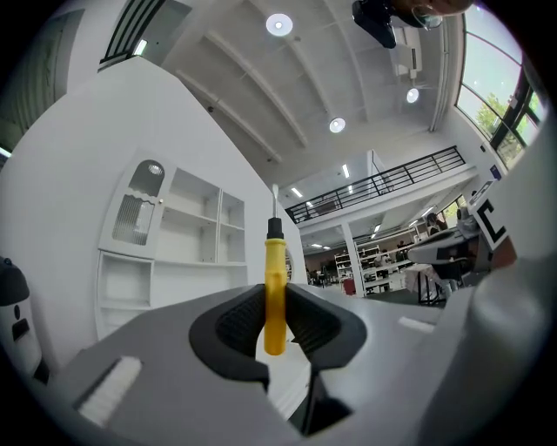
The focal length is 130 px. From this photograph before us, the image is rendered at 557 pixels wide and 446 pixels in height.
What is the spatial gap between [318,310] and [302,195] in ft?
22.54

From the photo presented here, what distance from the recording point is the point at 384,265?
358.2 centimetres

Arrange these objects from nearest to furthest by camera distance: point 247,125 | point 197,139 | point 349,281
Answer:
point 197,139 → point 349,281 → point 247,125

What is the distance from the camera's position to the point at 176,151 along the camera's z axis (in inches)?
38.35

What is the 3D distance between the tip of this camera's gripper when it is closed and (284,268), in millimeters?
12

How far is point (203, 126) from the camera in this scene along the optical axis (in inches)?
53.16

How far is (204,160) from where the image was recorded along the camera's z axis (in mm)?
1253

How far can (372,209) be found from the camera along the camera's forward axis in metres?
3.60

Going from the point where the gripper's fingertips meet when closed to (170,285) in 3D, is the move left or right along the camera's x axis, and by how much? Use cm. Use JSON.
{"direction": "left", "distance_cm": 73.3}

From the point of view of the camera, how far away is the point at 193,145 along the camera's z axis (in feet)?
3.82

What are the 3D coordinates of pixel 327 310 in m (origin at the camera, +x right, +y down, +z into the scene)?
(0.030, 0.050, 0.062)

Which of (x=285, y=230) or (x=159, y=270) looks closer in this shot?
(x=159, y=270)

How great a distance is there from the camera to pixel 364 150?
4794 millimetres

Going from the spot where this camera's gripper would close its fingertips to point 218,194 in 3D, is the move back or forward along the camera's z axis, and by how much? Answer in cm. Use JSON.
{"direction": "forward", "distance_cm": 94.1}

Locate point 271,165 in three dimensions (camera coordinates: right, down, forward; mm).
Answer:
(-172, -2632, 5886)

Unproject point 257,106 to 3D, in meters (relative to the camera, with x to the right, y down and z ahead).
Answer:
(-0.611, -3.991, 3.704)

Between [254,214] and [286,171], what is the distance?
4.84 m

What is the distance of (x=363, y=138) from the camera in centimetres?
447.9

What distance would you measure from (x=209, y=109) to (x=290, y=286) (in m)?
5.13

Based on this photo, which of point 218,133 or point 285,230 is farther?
point 285,230

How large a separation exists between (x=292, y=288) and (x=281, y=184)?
6.45 metres

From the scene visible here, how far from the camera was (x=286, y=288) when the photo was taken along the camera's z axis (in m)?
0.10

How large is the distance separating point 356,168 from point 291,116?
3.84 meters

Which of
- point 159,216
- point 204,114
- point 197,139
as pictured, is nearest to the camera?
point 159,216

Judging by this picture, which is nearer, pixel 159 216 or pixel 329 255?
pixel 159 216

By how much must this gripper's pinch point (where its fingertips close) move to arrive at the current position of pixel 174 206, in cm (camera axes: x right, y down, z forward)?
(-80.9, -17.3, 78.8)

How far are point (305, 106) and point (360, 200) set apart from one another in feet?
12.83
